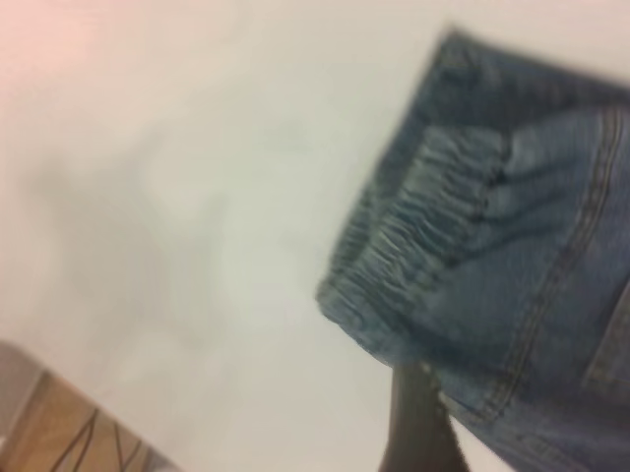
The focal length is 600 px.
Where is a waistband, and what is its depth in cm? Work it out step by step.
Location: (423, 247)
Endpoints: (344, 328), (541, 63)
Span in the image = sqrt((541 - 344)^2 + (328 - 63)^2) = 330 px
True span ≈ 20.2 cm
Depth = focal length * true span / span in the image = 600 * 20.2 / 330 = 36.7 cm
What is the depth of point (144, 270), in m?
0.434
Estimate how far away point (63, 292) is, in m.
0.449
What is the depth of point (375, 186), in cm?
39.1
